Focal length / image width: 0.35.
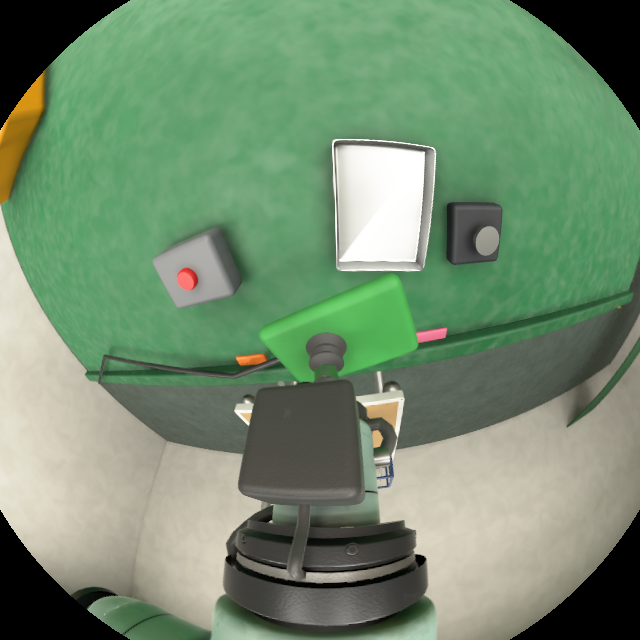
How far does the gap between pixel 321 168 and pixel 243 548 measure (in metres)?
0.411

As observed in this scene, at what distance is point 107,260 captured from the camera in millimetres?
397

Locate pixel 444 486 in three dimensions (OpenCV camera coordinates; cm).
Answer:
(203.0, 271.4, 254.3)

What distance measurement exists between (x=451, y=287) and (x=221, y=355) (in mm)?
616

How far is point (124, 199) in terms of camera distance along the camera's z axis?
30.8 centimetres

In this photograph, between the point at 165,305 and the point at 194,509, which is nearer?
the point at 165,305

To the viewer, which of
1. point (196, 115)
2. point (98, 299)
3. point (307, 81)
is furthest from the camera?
point (98, 299)

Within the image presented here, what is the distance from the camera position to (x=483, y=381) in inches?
82.05

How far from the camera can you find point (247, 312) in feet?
1.617

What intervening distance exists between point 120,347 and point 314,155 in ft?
2.960

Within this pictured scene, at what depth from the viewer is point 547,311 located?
447 millimetres

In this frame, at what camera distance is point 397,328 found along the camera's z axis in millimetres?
124

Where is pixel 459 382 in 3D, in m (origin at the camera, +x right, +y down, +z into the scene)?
(1.534, 0.687, 2.072)

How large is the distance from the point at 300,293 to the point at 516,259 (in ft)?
1.687

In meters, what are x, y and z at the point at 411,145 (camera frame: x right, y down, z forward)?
(0.136, -0.259, 0.242)

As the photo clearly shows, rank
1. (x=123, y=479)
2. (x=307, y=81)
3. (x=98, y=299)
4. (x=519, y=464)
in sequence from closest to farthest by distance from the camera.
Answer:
(x=307, y=81), (x=98, y=299), (x=519, y=464), (x=123, y=479)

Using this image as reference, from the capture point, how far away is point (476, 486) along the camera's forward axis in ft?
7.591

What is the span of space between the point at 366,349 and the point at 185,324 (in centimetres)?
54.9

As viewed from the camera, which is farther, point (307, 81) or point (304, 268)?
point (304, 268)

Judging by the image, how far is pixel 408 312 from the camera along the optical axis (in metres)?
0.120

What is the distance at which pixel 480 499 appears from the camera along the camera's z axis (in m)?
2.107

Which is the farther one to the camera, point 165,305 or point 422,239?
point 165,305

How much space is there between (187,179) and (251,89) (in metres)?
0.199
